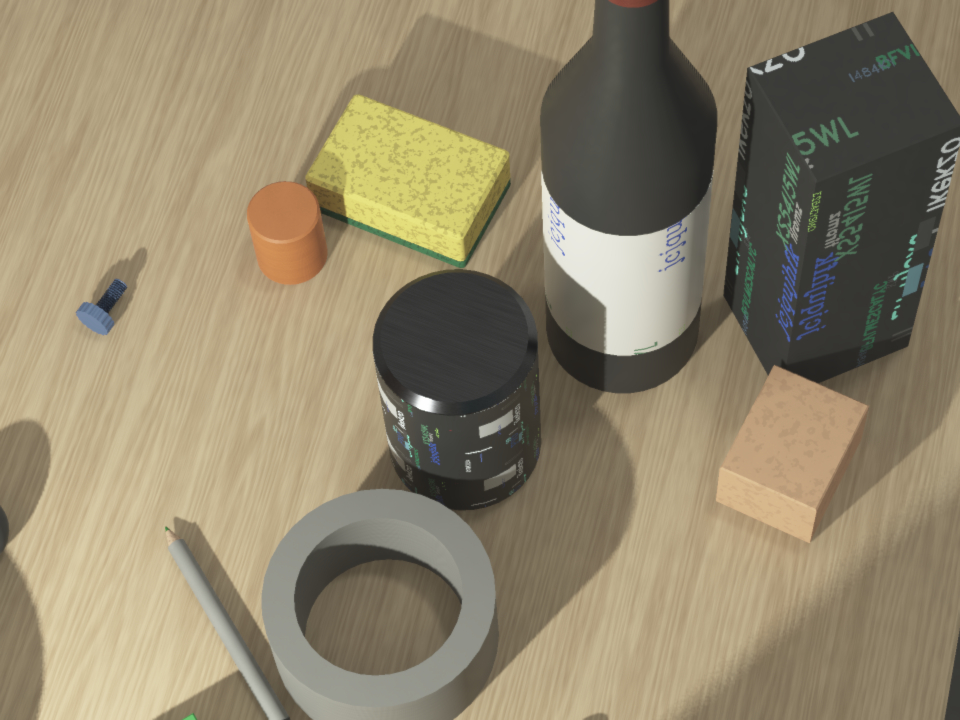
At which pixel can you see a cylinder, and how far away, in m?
(287,232), 1.157 m

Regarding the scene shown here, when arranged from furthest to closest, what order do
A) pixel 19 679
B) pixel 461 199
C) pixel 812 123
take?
pixel 461 199
pixel 19 679
pixel 812 123

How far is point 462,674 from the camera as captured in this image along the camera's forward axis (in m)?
1.04

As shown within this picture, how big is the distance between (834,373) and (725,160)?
0.14 m

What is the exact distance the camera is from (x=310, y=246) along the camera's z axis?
1.17 meters

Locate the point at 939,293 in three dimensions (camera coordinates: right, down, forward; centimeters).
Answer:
(22.9, -3.3, 117.6)

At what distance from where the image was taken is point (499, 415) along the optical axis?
1049mm

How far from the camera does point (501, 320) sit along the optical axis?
1.05 m

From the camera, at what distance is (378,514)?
3.537 ft

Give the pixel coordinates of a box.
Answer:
[791, 453]

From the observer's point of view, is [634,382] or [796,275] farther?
[634,382]

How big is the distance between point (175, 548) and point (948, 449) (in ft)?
1.22

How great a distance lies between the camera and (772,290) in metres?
1.09

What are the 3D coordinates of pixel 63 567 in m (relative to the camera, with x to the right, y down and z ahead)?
(-0.199, 0.099, 1.124)

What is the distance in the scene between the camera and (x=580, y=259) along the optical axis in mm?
1054

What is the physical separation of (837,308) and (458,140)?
0.728 feet

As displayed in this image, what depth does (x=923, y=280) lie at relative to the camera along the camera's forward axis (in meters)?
1.10

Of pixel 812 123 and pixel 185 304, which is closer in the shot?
pixel 812 123

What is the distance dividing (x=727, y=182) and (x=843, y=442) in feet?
0.58
